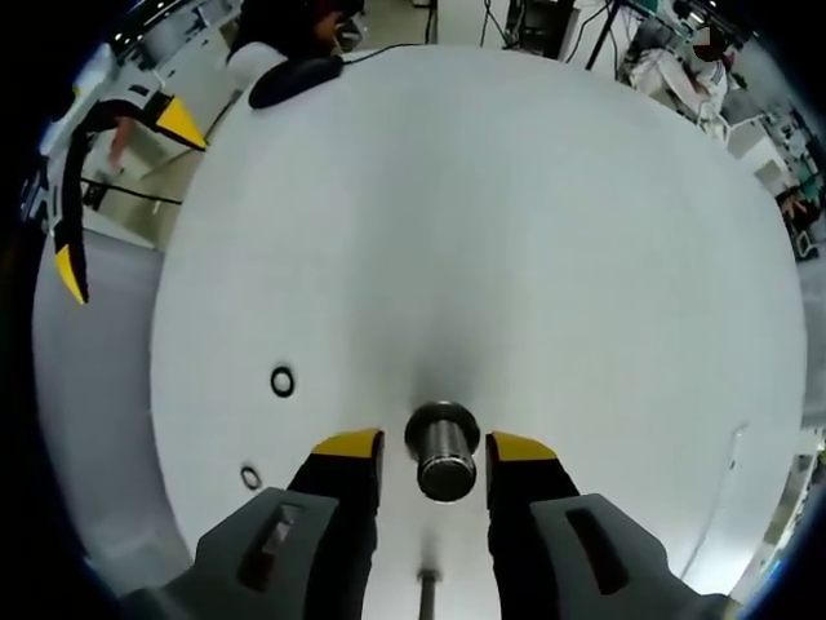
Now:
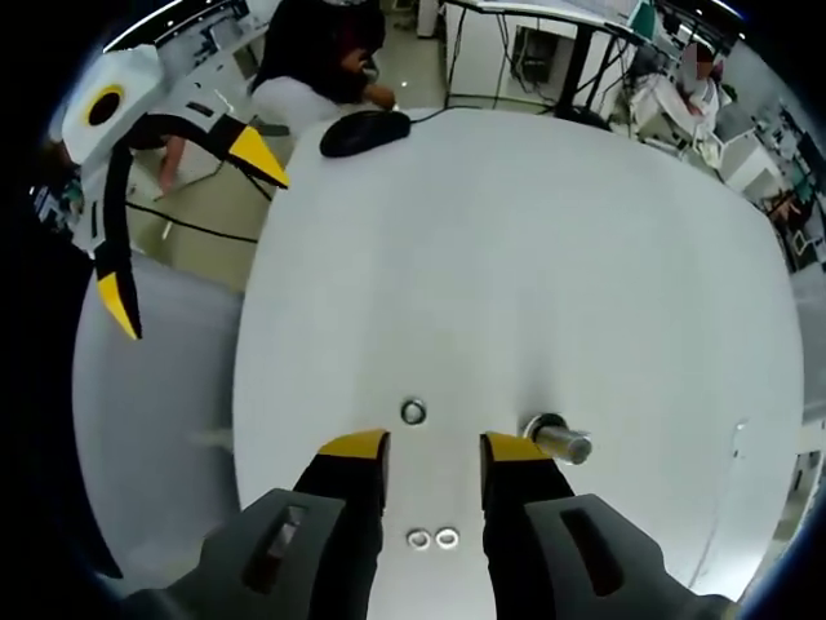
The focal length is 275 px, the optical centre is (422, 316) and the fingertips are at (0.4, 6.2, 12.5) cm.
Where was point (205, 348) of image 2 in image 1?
[134, 312]
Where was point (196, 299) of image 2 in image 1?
[132, 266]
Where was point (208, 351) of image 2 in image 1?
[136, 316]
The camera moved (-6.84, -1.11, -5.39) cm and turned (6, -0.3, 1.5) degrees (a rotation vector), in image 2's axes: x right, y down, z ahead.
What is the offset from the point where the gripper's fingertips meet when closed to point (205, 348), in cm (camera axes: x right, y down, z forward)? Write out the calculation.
Same point in image 1: (134, 312)
Lens distortion: too large to triangulate
Depth ≈ 20.6 cm
Right of the camera ≈ -21.2 cm
Down from the camera ≈ 3.1 cm
Offset = (right, down, depth) − fingertips = (-21.2, 3.1, 20.6) − (0.4, 6.2, 12.5) = (-21.6, -3.1, 8.1) cm
Between the fingers? no
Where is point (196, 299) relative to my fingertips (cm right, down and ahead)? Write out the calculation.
Same point in image 1: (132, 266)
Lens distortion: too large to triangulate
Depth ≈ 19.4 cm
Right of the camera ≈ -21.3 cm
Down from the camera ≈ -1.7 cm
Offset = (right, down, depth) − fingertips = (-21.3, -1.7, 19.4) − (0.4, 6.2, 12.5) = (-21.7, -7.9, 6.9) cm
Between the fingers? no
